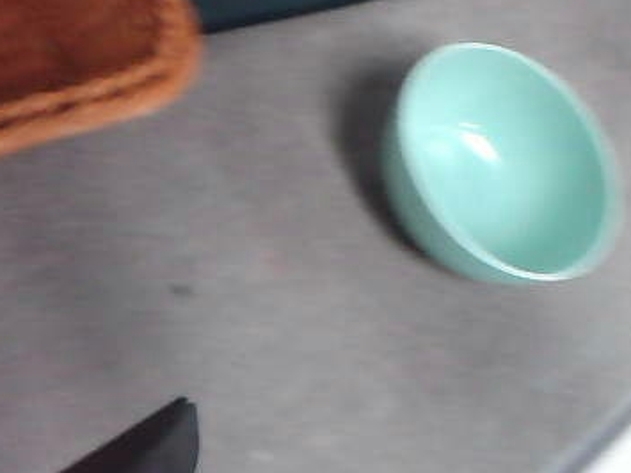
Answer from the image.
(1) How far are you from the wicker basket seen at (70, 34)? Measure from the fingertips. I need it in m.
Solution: 0.267
